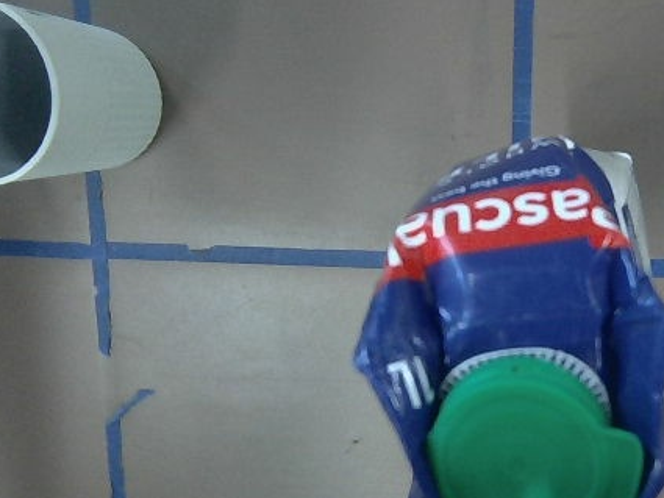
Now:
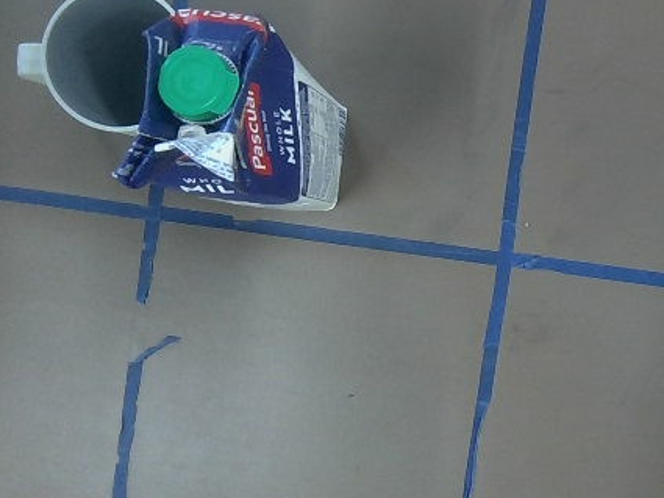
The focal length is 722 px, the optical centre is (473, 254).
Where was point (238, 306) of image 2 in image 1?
[211, 350]
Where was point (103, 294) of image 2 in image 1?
[63, 348]
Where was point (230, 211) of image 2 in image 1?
[183, 239]
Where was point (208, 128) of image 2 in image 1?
moved
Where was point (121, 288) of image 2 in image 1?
[80, 340]
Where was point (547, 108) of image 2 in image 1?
[554, 61]
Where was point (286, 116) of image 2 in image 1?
moved
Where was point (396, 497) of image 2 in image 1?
out of view
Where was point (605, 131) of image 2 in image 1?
[636, 82]
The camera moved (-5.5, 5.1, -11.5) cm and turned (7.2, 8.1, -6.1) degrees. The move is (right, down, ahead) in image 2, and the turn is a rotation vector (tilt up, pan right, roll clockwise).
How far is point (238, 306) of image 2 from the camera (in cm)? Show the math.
Match in image 1: (211, 350)
Lens distortion: small
Without the rotation = (211, 350) rotated by (-7.2, -8.1, 6.1) degrees = (66, 417)
Parallax in x = 66 - 238 = -172 px
Pixels from centre = 66 - 473 = -407 px
Depth = (focal length · move right - pixels from centre · move ahead) / parallax = (722 · (-5.5) - (-407) · (-11.5)) / (-172) = (-3971 - 4680.5) / (-172) = -8651.5 / (-172) = 50.3 cm
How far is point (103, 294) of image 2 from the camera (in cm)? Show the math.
Match in image 1: (63, 348)
Lens distortion: small
Without the rotation = (63, 348) rotated by (-7.2, -8.1, 6.1) degrees = (-110, 401)
Parallax in x = -110 - 103 = -213 px
Pixels from centre = -110 - 473 = -583 px
Depth = (focal length · move right - pixels from centre · move ahead) / parallax = (722 · (-5.5) - (-583) · (-11.5)) / (-213) = (-3971 - 6704.5) / (-213) = -10675.5 / (-213) = 50.1 cm
